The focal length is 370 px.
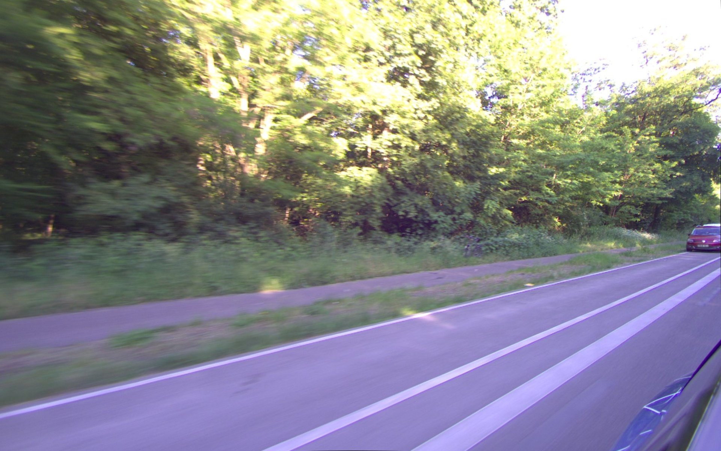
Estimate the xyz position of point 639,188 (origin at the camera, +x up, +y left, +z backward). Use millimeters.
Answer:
(2832, -25463, -33481)

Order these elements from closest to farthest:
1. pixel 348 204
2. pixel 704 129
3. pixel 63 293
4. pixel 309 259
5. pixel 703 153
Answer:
pixel 63 293
pixel 309 259
pixel 348 204
pixel 704 129
pixel 703 153

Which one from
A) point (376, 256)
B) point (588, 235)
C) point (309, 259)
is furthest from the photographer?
point (588, 235)

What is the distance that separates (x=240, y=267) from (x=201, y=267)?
35.2 inches

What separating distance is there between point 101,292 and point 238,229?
4.71 meters

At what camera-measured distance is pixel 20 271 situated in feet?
23.3

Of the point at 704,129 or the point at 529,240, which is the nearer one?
the point at 529,240

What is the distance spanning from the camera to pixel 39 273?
706cm

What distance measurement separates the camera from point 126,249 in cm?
834

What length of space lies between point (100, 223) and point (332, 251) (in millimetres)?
5877

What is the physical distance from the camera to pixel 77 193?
8.18 meters

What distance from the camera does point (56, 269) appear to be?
7.40 meters

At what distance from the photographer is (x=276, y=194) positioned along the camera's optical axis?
12.3m

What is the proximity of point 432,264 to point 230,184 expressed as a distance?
285 inches

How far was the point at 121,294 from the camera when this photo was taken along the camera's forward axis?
23.3 ft

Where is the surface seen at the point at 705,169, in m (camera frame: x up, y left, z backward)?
(4.74, -33.37, -35.53)

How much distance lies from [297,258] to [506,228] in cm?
1242

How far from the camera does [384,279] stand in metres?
10.5

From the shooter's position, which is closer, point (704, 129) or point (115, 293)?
point (115, 293)

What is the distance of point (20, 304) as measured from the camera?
20.2 ft

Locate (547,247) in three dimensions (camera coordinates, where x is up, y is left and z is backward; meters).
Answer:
(-1.28, -9.68, -18.81)

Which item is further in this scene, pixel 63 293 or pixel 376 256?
pixel 376 256

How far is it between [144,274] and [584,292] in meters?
9.39
